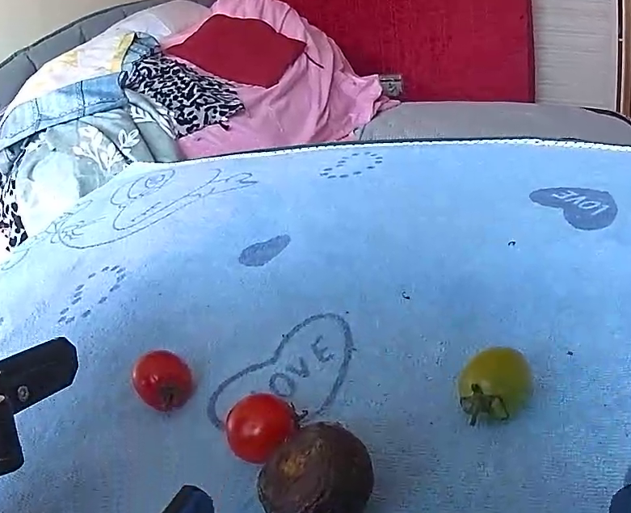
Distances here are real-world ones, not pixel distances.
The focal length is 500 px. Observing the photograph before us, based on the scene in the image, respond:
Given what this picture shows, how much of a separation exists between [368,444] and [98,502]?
117 millimetres

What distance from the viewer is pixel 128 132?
106.3cm

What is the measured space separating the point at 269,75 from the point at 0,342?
1546 millimetres

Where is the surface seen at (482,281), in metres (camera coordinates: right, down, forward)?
(0.088, 0.012, 0.252)

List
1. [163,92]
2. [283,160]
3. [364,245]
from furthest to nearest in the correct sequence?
[163,92], [283,160], [364,245]

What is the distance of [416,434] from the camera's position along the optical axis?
0.577 feet

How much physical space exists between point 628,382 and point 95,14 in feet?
7.77

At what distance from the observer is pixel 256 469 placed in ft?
0.58

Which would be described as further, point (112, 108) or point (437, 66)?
point (437, 66)

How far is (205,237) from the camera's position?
1.208ft

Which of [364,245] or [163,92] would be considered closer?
[364,245]

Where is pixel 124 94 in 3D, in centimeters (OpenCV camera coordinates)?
(-49.7, -42.7, 117.3)

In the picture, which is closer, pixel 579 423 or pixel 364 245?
pixel 579 423

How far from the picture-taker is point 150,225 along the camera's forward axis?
0.41 meters

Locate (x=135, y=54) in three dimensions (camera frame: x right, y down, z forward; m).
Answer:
(-0.588, -0.656, 1.427)

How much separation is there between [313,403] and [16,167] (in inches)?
46.33

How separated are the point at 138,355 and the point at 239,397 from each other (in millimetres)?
78

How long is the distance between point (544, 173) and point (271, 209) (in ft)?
0.72

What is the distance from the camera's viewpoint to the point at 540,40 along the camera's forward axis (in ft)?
8.91

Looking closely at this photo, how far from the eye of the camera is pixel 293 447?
155 mm

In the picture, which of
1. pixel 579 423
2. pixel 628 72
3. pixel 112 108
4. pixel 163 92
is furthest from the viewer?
pixel 628 72

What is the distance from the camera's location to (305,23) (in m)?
2.05

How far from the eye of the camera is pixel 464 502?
0.474 ft
